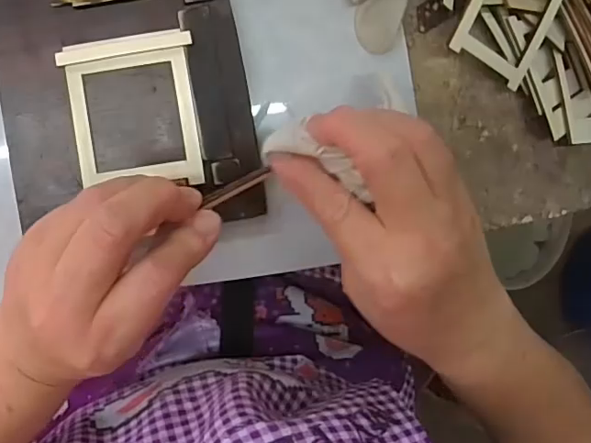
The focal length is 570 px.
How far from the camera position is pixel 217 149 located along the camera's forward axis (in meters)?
0.324

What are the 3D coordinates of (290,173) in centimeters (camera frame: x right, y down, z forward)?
(-0.2, -2.2, 25.8)

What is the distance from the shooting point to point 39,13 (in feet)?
0.944

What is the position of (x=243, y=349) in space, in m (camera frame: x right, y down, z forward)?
(-0.037, 0.098, 0.430)

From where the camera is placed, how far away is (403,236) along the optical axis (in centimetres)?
23.6

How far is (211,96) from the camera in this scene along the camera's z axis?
1.047ft

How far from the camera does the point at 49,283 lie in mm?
208

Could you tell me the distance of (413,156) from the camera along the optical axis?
23.0 cm

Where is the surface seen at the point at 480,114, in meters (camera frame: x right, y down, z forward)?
(0.139, -0.072, 0.391)

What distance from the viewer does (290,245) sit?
0.359m

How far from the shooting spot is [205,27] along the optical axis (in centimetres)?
31.2

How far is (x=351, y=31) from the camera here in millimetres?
344
